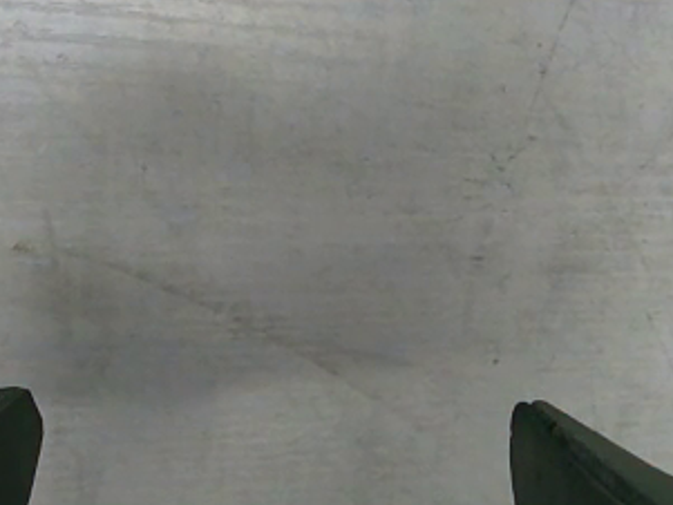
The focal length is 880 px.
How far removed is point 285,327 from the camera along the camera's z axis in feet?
0.668

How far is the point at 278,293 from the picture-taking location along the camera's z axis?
0.202 meters

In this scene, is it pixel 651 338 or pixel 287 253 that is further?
pixel 651 338

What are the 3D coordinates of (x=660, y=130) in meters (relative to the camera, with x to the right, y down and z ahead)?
(0.076, -0.028, 0.213)

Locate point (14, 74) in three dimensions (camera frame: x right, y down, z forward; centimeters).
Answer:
(-6.7, -3.7, 18.2)

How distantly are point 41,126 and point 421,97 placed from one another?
0.271 feet

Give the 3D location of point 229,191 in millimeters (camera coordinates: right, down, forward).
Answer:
(-24, -13, 195)

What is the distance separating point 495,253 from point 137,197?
0.084 meters

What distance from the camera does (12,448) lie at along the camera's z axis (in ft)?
0.443

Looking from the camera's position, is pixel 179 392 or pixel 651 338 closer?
pixel 179 392

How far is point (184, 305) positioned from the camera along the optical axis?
198 mm

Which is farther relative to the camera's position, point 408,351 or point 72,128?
point 408,351

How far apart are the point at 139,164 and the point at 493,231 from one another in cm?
8.3

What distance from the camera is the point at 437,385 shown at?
0.702 ft

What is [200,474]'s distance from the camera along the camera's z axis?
0.206 m

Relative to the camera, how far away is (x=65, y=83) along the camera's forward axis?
18.4cm

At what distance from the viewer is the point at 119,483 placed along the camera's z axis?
203mm

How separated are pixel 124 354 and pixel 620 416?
0.126 m

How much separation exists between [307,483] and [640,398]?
8.8 centimetres

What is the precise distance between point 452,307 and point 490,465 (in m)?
0.044

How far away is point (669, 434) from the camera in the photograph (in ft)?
0.754
